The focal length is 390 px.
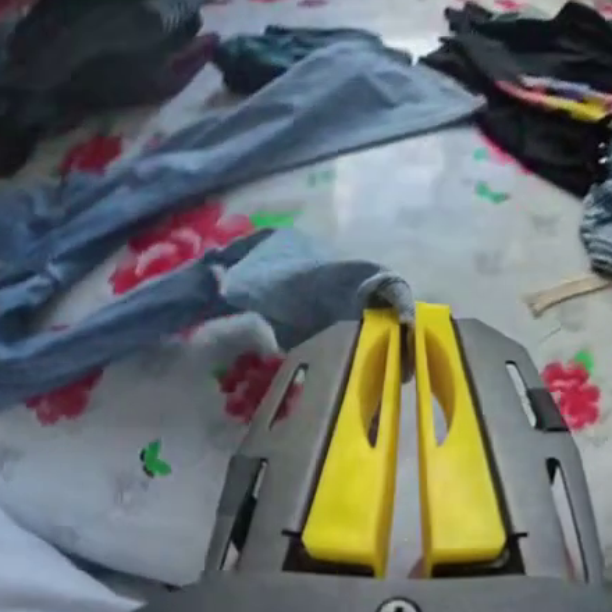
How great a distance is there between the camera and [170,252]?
21.68 inches

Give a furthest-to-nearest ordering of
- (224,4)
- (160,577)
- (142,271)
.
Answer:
(224,4), (142,271), (160,577)

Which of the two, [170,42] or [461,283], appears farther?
[170,42]

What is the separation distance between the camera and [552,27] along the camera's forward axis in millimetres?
581

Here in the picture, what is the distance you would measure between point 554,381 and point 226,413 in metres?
0.377

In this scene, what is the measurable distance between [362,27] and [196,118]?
1.654ft

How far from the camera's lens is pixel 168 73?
2.389 feet

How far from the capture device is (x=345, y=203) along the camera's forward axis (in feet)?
1.805

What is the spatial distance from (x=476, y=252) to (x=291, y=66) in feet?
1.585

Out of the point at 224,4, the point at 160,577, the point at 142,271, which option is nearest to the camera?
the point at 160,577

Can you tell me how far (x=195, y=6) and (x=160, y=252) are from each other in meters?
0.553

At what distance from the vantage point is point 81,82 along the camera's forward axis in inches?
26.94

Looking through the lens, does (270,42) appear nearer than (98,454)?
No

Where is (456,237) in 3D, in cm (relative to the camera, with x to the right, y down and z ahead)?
(20.2, -9.5, 49.8)

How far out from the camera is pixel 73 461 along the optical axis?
430 millimetres

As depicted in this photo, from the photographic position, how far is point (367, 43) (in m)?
0.685

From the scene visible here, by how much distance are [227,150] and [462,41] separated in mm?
554

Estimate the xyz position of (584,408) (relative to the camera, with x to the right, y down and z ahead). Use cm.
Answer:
(31.4, 11.8, 36.1)

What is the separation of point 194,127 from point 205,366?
0.412 m

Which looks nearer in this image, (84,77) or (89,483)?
(89,483)

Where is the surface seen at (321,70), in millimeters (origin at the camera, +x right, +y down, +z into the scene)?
(13, -408, 616)

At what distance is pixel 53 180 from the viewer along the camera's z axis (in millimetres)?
702

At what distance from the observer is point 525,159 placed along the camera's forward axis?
21.76 inches
